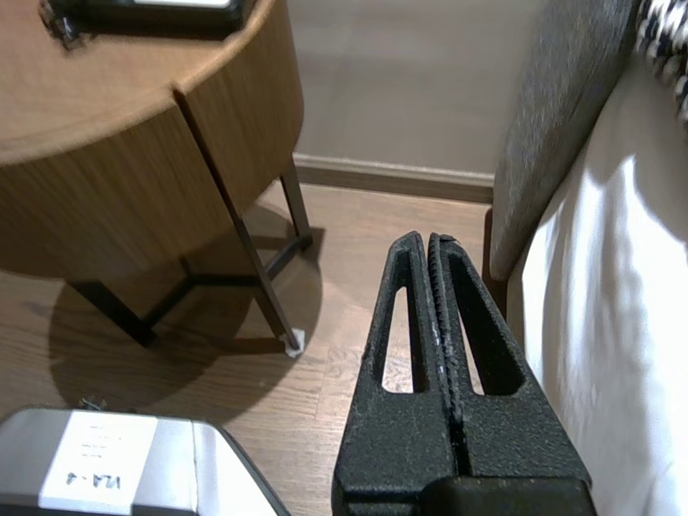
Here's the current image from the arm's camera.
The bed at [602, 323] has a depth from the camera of 36.8 cm.
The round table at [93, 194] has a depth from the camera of 35.9 cm.
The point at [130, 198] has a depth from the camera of 37.8 cm.
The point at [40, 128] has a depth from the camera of 34.0 cm.
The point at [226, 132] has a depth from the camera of 40.3 cm.
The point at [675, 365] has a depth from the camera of 28.1 cm.
